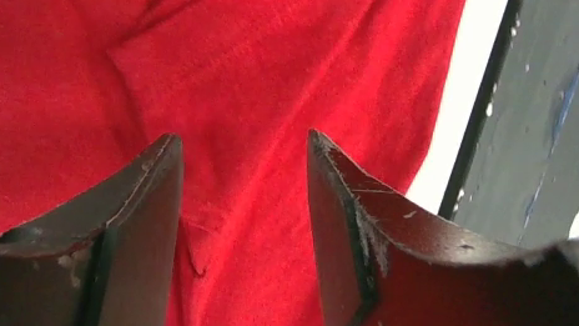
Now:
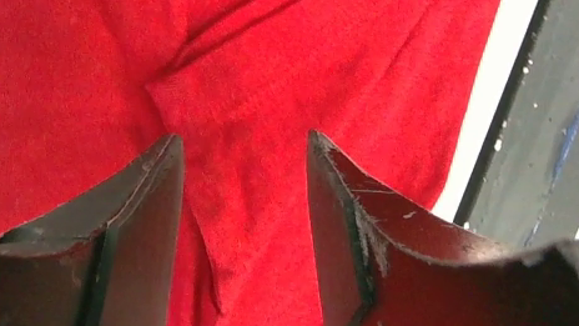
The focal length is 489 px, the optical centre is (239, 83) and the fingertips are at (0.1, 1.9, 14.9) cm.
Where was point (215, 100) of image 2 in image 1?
[177, 64]
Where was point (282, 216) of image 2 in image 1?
[252, 178]
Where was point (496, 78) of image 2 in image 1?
[479, 40]
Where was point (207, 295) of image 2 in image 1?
[184, 258]
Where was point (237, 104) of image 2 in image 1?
[200, 68]
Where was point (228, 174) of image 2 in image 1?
[194, 136]
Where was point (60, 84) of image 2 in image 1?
[23, 54]
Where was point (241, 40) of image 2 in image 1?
[201, 5]
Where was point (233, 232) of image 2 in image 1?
[202, 193]
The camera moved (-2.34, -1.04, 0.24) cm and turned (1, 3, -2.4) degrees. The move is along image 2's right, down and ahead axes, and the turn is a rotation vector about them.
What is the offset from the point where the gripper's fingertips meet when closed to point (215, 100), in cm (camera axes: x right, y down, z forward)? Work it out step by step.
Same point in image 1: (177, 64)
Lens distortion: small
Corrected for the turn = (177, 64) rotated by (-1, -3, 2.4) degrees = (152, 69)
Disparity in x = 152 - 215 = -63 px
Pixels from centre = 152 - 239 = -87 px
Depth = (focal length × move right - pixels from centre × move ahead) / disparity = (489 × (-2.34) - (-87) × 0.24) / (-63) = (-1144.26 - (-20.88)) / (-63) = -1123.38 / (-63) = 17.8 cm
Right of the camera = (x - centre x) × depth / focal length = (215 - 239) × 17.8 / 489 = -0.9 cm
Down from the camera = (y - centre y) × depth / focal length = (100 - 83) × 17.8 / 489 = 0.6 cm
Offset = (right, down, depth) - fingertips = (-0.9, 0.6, 17.8) - (0.1, 1.9, 14.9) = (-1.0, -1.3, 2.9) cm
Between the fingers? no
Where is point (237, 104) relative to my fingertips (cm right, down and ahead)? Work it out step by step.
Same point in image 1: (200, 68)
Lens distortion: small
Corrected for the turn = (200, 68) rotated by (-1, -3, 2.4) degrees = (175, 74)
Disparity in x = 175 - 237 = -62 px
Pixels from centre = 175 - 239 = -64 px
Depth = (focal length × move right - pixels from centre × move ahead) / disparity = (489 × (-2.34) - (-64) × 0.24) / (-62) = (-1144.26 - (-15.36)) / (-62) = -1128.9 / (-62) = 18.2 cm
Right of the camera = (x - centre x) × depth / focal length = (237 - 239) × 18.2 / 489 = -0.1 cm
Down from the camera = (y - centre y) × depth / focal length = (104 - 83) × 18.2 / 489 = 0.8 cm
Offset = (right, down, depth) - fingertips = (-0.1, 0.8, 18.2) - (0.1, 1.9, 14.9) = (-0.2, -1.1, 3.3) cm
Between the fingers? no
